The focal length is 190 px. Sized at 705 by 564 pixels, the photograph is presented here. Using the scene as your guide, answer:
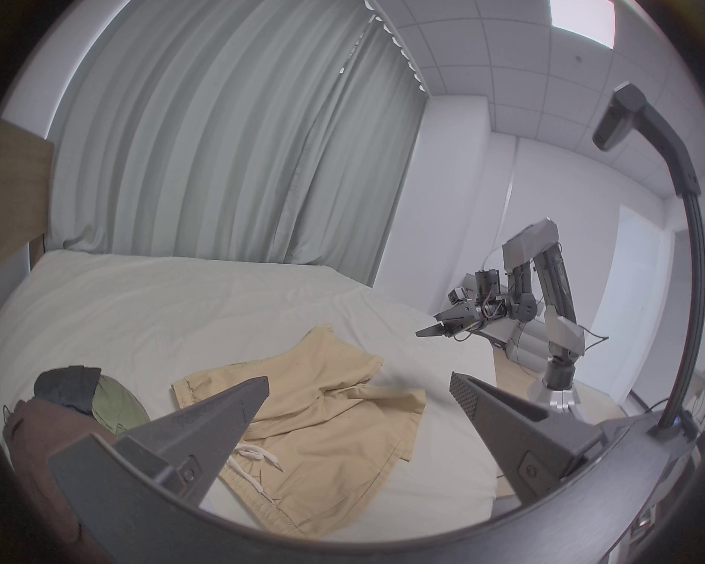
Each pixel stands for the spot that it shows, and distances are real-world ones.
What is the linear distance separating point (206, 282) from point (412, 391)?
0.836m

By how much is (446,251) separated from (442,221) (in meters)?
0.347

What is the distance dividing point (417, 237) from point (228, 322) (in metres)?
2.096

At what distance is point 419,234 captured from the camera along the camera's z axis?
215.5 cm

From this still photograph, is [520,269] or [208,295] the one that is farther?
[208,295]

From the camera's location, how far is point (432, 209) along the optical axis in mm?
2058

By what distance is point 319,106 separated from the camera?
106.7cm

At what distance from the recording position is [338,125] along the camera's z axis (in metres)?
1.229

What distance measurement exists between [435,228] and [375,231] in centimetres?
68.2

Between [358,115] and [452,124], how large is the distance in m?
1.372

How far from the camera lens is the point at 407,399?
1.281 feet

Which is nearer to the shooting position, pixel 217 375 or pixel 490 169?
pixel 217 375

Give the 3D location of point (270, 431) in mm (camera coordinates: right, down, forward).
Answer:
(-128, 233, 245)

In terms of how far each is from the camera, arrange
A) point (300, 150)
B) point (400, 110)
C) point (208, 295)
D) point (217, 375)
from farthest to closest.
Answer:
1. point (400, 110)
2. point (300, 150)
3. point (208, 295)
4. point (217, 375)

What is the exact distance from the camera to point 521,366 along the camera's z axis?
5.783 ft

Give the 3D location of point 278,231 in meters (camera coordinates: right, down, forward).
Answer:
(-0.515, -0.353, 1.286)

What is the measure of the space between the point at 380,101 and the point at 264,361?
214.3 cm

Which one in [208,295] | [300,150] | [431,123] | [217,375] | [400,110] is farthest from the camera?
[431,123]

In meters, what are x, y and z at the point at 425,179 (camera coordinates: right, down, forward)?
(0.855, -1.211, 2.050)

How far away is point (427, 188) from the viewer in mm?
2051

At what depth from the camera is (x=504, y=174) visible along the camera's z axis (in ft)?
6.454

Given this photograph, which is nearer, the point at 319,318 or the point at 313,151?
the point at 319,318

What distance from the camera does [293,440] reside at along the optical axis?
0.251 meters
